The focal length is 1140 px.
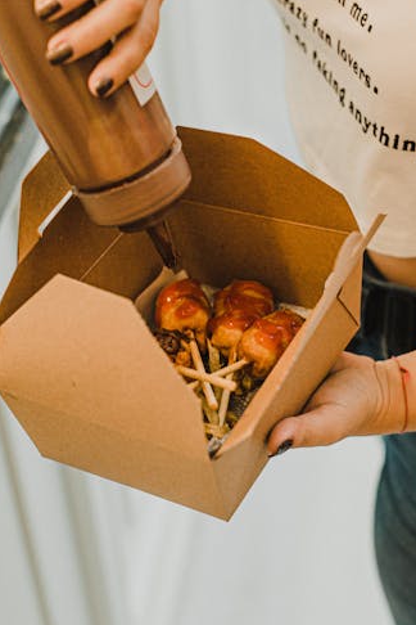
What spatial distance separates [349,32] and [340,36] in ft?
0.04

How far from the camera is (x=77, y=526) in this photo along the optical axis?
4.68 ft

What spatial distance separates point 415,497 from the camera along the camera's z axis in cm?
110

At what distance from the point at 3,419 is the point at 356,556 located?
920mm

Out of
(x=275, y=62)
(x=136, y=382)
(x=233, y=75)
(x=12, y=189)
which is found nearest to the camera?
(x=136, y=382)

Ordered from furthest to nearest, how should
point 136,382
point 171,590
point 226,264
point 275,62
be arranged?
point 275,62 > point 171,590 > point 226,264 > point 136,382

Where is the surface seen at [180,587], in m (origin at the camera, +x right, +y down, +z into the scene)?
(-0.04, 0.44, 1.81)

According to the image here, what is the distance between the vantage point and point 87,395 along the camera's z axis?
2.26ft

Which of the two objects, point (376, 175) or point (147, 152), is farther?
point (376, 175)

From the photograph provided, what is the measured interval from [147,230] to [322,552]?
1.22 m

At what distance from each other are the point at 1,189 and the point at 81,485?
436 mm

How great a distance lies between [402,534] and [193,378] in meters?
0.41

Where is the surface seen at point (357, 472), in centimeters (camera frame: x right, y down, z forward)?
(27, 29, 204)

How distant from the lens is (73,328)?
66 centimetres

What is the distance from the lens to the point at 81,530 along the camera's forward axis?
1431 mm

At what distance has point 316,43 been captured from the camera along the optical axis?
3.08ft

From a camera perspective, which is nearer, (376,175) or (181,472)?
(181,472)

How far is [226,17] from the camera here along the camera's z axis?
227cm

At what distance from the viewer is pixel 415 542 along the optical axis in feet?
3.63

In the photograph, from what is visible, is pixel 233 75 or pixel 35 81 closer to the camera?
pixel 35 81

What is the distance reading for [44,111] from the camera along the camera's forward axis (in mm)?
708

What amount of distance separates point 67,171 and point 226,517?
0.24 meters

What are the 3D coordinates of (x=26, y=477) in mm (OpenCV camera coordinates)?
(-197, 179, 1234)
